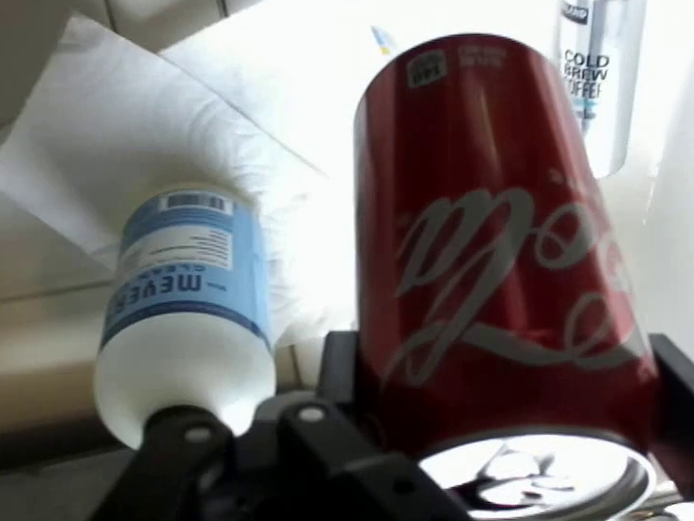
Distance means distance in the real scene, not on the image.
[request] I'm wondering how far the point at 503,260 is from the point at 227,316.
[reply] About 14.2cm
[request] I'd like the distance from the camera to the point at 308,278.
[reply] About 37.4cm
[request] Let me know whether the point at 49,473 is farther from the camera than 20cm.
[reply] Yes
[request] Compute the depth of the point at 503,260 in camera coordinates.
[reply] About 13.8cm
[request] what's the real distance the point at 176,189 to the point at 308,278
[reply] About 9.1cm
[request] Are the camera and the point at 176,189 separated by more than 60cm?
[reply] No
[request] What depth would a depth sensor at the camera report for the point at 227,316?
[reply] About 25.7cm
